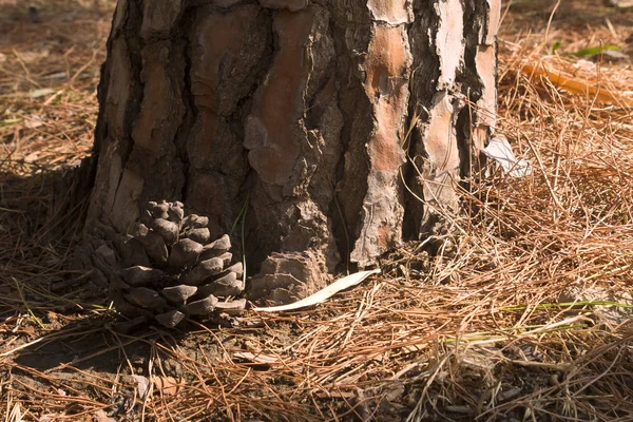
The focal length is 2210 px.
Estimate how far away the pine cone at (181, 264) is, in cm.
170.3
